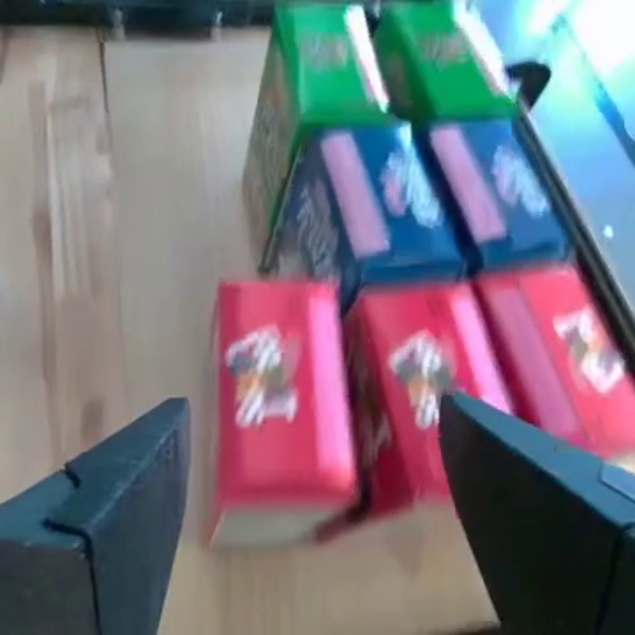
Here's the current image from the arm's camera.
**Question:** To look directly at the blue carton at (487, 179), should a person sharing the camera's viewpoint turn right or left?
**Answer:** right

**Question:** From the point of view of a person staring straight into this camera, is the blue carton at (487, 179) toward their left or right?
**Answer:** left

